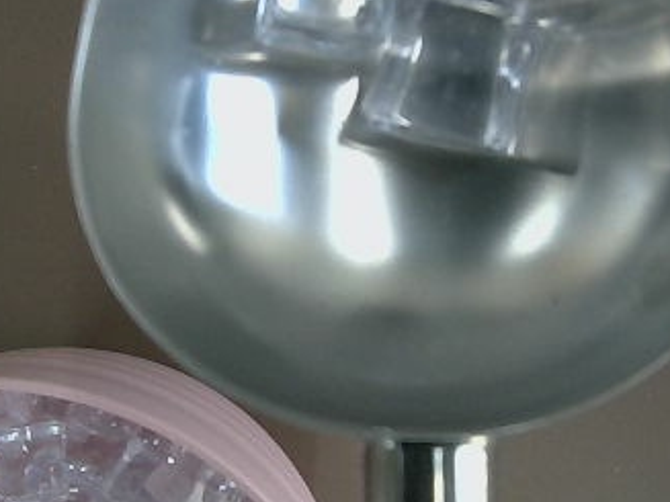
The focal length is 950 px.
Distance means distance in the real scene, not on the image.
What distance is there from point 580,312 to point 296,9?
59 millimetres

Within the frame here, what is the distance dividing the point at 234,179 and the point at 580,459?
0.255 meters

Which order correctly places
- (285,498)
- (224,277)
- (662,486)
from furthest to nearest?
1. (662,486)
2. (285,498)
3. (224,277)

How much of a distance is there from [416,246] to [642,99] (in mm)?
43

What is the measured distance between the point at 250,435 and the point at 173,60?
19.3 cm

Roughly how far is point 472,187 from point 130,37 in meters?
0.053

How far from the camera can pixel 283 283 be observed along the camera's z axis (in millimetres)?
130

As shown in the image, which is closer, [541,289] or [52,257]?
[541,289]

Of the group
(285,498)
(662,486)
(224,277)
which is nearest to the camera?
(224,277)

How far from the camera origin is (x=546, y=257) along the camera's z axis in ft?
0.449

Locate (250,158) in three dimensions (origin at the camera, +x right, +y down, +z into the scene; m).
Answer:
(-0.012, -0.013, 0.133)

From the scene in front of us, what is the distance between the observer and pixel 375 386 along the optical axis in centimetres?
12.2

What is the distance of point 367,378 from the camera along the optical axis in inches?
4.85

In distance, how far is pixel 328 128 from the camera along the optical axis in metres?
0.136

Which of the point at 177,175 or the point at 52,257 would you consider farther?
the point at 52,257

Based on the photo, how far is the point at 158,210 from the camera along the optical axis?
0.130m

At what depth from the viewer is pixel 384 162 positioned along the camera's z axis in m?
0.136

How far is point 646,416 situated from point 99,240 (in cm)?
26.0

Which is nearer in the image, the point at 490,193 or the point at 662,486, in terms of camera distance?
the point at 490,193

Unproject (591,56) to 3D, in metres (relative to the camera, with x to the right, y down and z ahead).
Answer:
(0.039, -0.030, 0.146)

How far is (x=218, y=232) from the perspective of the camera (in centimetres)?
13.1

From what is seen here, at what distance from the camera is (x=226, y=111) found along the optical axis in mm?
134

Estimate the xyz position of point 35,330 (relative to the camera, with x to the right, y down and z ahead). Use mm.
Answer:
(-114, 30, 360)
